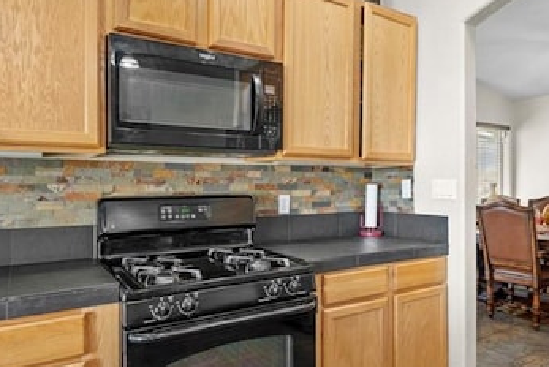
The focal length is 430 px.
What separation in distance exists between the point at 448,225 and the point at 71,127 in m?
1.92

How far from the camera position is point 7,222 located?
1.79 metres

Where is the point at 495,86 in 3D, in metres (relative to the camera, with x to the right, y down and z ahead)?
(3.01, -1.31, 5.69)

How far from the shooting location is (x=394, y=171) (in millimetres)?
2734

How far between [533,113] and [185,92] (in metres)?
5.73

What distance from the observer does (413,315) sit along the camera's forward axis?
87.4 inches

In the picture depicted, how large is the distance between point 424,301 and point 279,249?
2.74 feet

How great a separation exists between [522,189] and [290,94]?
5225 mm

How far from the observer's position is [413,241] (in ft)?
8.07

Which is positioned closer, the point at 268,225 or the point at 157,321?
the point at 157,321

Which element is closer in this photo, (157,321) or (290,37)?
(157,321)

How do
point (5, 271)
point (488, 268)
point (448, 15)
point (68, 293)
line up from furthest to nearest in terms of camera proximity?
point (488, 268), point (448, 15), point (5, 271), point (68, 293)

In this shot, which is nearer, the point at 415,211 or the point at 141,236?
the point at 141,236

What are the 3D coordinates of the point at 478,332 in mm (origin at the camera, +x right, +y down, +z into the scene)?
(1714, 1253, 3494)

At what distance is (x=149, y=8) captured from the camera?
1.75 meters

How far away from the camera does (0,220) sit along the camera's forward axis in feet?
5.85

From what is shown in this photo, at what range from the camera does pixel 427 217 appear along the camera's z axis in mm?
2471

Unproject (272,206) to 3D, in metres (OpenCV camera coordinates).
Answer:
(0.00, 0.13, 2.47)

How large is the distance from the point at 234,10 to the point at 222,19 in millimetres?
88

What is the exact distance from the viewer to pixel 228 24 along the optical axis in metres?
1.93

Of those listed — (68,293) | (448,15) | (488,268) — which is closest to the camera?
(68,293)

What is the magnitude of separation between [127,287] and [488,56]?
15.2ft

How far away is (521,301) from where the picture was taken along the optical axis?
14.0ft
